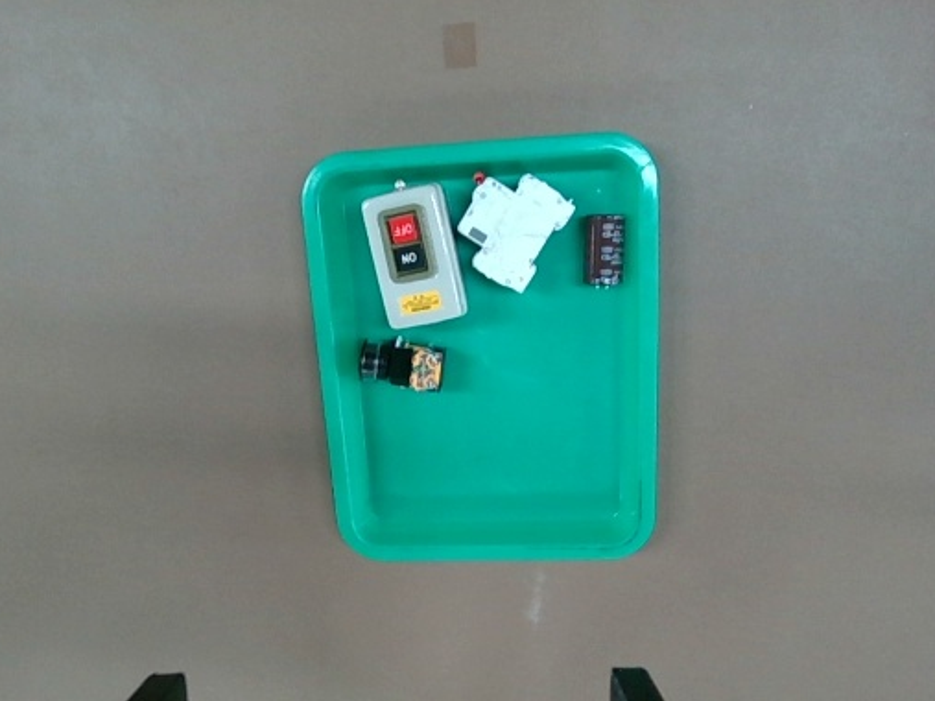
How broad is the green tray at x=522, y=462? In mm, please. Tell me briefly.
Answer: Around 262 mm across.
